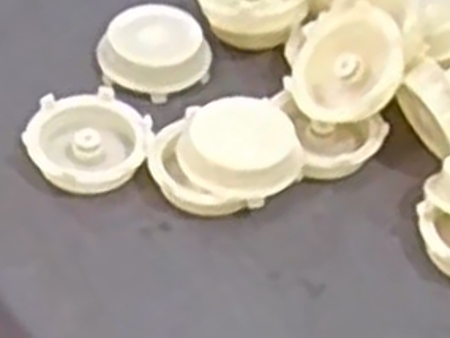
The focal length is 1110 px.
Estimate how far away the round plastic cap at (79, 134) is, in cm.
53.8
